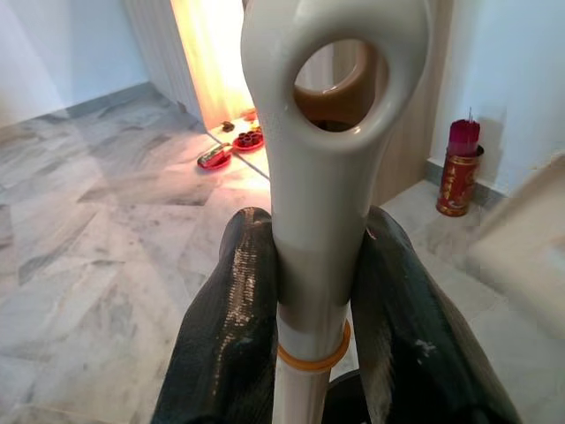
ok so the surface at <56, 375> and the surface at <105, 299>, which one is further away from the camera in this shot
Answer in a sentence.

For the surface at <56, 375> versus the surface at <105, 299>, the deeper object is the surface at <105, 299>.

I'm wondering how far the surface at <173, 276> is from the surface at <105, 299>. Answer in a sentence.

The straight-line distance between the surface at <105, 299> and the surface at <173, 276> is 21.1 cm.

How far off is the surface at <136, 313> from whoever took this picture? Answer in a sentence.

The picture puts the surface at <136, 313> at a depth of 102.2 cm.

